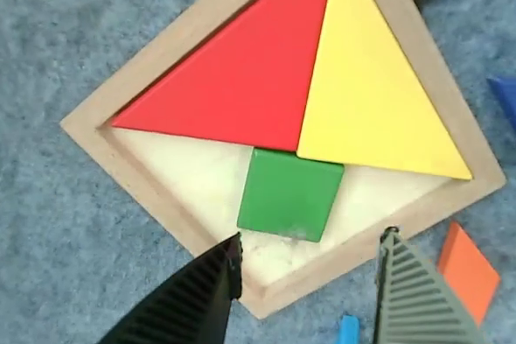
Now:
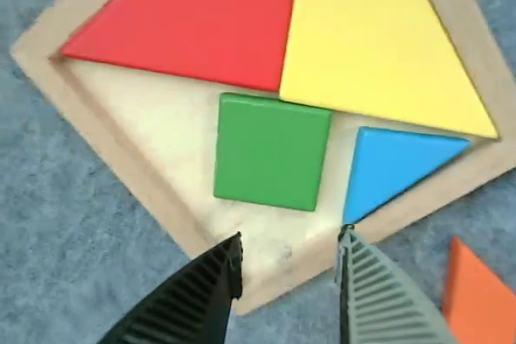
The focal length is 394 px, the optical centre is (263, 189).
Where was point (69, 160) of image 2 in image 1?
[95, 214]
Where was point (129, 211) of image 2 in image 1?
[153, 246]
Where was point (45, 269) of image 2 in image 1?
[90, 302]
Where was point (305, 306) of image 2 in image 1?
[315, 296]
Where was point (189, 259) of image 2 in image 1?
hidden
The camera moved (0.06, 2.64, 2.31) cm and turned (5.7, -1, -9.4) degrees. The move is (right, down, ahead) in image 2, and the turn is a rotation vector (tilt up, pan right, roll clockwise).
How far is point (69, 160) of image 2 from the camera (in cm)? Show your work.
In image 1: (95, 214)
Lens distortion: small
With the camera's turn undone = (95, 214) rotated by (-5.7, 1, 9.4) degrees = (97, 226)
Parallax in y = 226 - 160 = 66 px
Pixels from centre = 226 - 189 = 37 px
Depth = (focal length * move down - pixels from centre * move ahead) / parallax = (394 * 2.64 - 37 * 2.31) / 66 = (1040.16 - 85.47) / 66 = 954.69 / 66 = 14.5 cm
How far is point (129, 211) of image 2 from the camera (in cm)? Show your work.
In image 1: (153, 246)
Lens distortion: small
With the camera's turn undone = (153, 246) rotated by (-5.7, 1, 9.4) degrees = (147, 268)
Parallax in y = 268 - 211 = 57 px
Pixels from centre = 268 - 189 = 79 px
Depth = (focal length * move down - pixels from centre * move ahead) / parallax = (394 * 2.64 - 79 * 2.31) / 57 = (1040.16 - 182.49) / 57 = 857.67 / 57 = 15.0 cm
